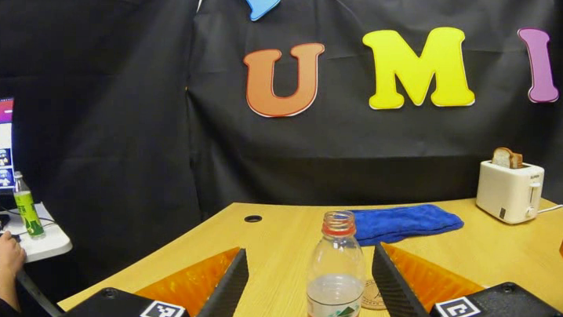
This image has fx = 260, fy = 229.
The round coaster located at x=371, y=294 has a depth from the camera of 0.292 m.
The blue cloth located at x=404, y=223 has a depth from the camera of 0.504 m.
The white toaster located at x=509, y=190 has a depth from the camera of 0.408 m.
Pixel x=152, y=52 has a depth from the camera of 0.750 m.
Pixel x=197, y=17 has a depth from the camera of 0.896 m.
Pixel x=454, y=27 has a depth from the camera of 0.548 m.
